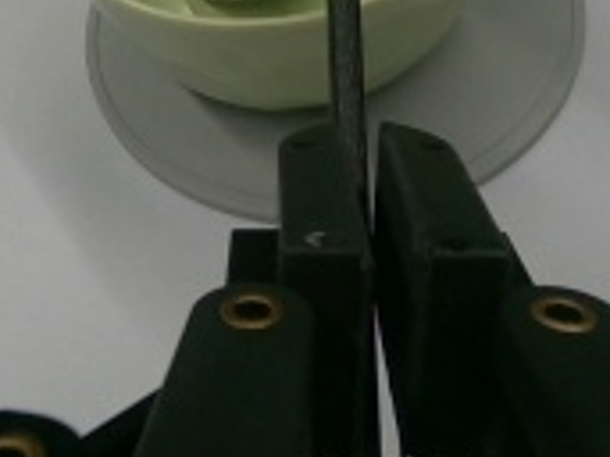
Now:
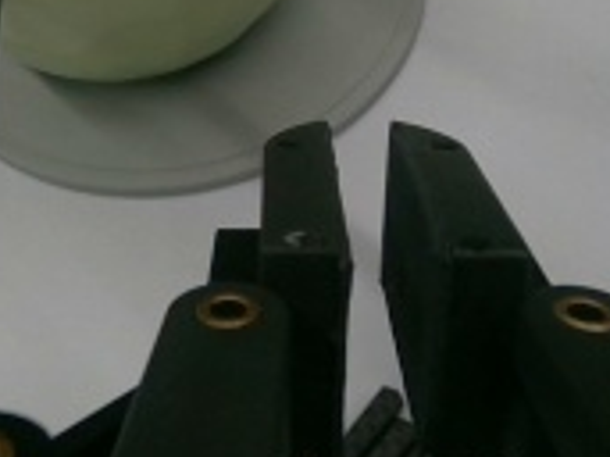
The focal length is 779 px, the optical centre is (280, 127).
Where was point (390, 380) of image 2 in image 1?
hidden
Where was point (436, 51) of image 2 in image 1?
[595, 106]
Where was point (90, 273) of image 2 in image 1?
hidden
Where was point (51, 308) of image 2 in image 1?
hidden
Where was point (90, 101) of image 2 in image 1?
[242, 124]
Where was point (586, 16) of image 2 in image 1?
out of view
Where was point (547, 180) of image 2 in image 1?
out of view
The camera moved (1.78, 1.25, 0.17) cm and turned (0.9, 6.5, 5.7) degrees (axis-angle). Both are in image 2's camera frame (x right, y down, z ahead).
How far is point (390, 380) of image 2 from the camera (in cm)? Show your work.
Same point in image 1: hidden, so can't triangulate
Depth ≈ 18.0 cm
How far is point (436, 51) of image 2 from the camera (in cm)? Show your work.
Same point in image 1: (595, 106)
Lens distortion: small
Without the rotation = (595, 106) rotated by (-0.9, -6.5, -5.7) degrees = (493, 93)
Disparity in x = 493 - 436 = 57 px
Pixels from centre = 493 - 280 = 213 px
Depth = (focal length × move right - pixels from centre × move ahead) / disparity = (779 × 1.78 - 213 × 0.17) / 57 = (1386.62 - 36.21) / 57 = 1350.41 / 57 = 23.7 cm
